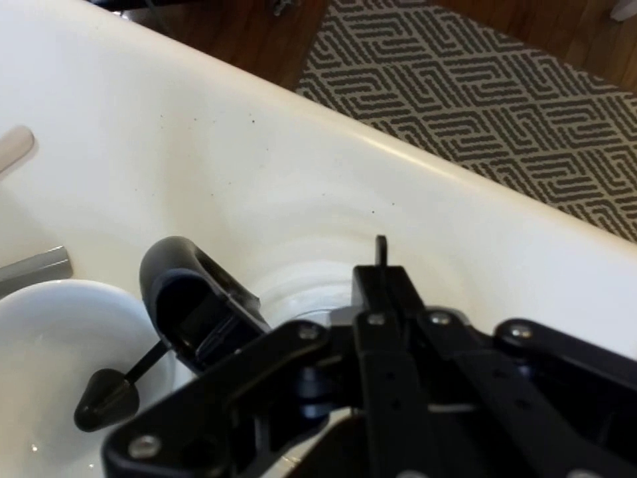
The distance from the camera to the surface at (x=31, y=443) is 0.274 metres.
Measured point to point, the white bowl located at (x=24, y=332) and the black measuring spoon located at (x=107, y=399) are 0.062 metres apart.
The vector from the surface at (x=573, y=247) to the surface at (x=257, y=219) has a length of 0.212 metres.
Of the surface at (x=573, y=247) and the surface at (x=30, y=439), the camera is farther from the surface at (x=573, y=247).
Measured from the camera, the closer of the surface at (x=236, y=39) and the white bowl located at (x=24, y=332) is the white bowl located at (x=24, y=332).
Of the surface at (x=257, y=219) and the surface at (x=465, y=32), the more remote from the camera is the surface at (x=465, y=32).
